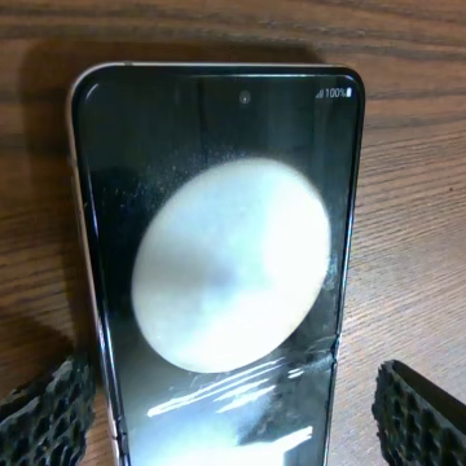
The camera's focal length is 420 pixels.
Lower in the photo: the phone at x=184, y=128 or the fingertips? The fingertips.
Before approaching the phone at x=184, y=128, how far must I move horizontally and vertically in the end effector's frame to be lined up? 0.4 in left; 2.1 in up.
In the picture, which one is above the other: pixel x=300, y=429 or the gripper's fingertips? The gripper's fingertips.
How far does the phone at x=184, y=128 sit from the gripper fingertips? Around 2.2 in.
